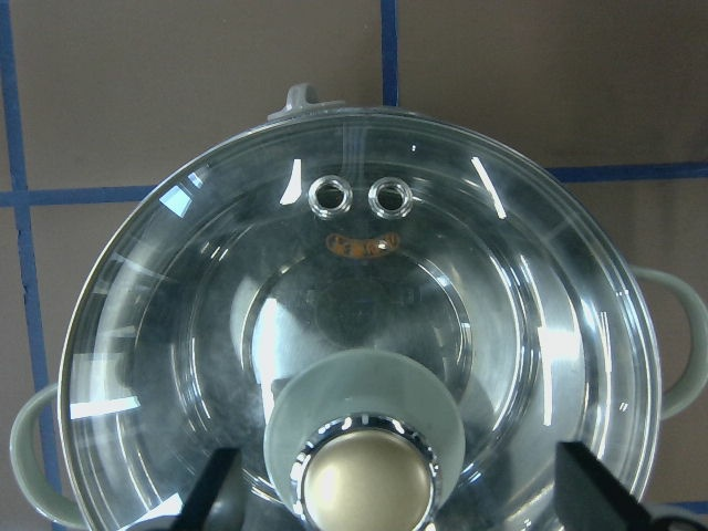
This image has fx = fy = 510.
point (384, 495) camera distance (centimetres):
14.3
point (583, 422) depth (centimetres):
22.3
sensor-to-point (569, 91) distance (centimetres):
32.2
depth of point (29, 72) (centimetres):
31.8
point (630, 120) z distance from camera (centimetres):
32.5
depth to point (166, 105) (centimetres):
32.1
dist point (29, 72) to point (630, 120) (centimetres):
38.0
